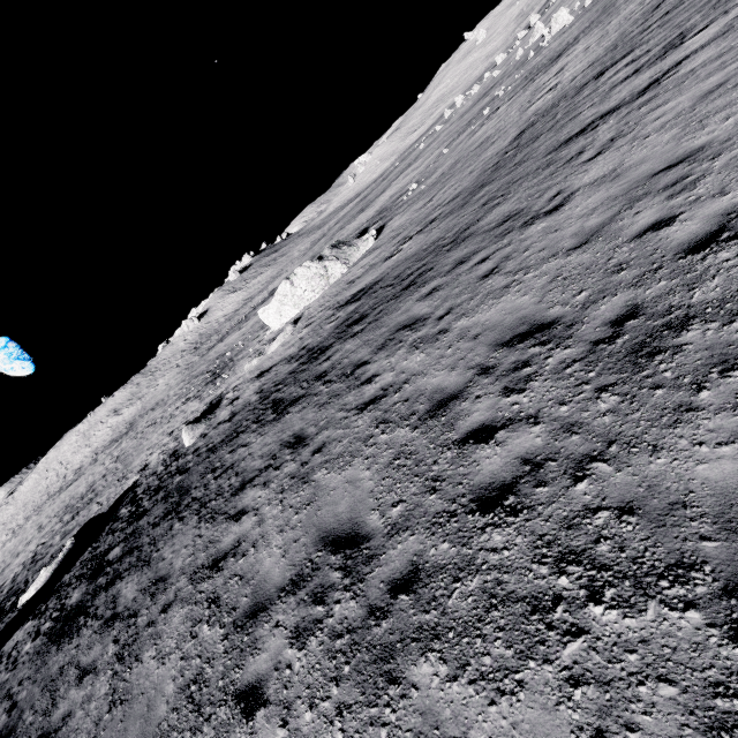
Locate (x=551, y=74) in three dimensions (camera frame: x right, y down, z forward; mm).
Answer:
(10417, -16792, 21031)

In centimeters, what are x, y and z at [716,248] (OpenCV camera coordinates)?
(411, -143, 437)

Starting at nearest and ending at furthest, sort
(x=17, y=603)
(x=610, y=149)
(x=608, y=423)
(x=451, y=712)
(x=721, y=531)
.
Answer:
(x=721, y=531) → (x=451, y=712) → (x=608, y=423) → (x=610, y=149) → (x=17, y=603)

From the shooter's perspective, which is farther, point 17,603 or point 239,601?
point 17,603

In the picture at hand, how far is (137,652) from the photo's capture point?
21.8 ft

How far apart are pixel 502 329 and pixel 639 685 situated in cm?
489

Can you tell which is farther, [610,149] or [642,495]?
[610,149]

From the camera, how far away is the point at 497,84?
1607 inches

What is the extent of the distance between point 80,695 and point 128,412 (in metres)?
67.6

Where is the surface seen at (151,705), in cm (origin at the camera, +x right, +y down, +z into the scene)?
(-314, 485, 533)

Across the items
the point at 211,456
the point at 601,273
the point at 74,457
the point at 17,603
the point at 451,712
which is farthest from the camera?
the point at 74,457

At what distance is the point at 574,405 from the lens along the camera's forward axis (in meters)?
4.15

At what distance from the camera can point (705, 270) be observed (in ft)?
13.9

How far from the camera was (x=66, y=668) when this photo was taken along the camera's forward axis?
26.6 ft

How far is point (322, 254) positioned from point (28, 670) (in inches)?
908

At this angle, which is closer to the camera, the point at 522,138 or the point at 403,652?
the point at 403,652

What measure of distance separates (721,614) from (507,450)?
2.23 m

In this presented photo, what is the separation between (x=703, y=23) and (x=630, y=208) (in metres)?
8.45

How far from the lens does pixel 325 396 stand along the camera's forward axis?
9.88 m

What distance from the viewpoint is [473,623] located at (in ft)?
10.4

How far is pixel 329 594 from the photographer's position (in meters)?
4.62

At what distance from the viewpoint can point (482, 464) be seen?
4457 millimetres

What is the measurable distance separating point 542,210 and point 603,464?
7504 mm
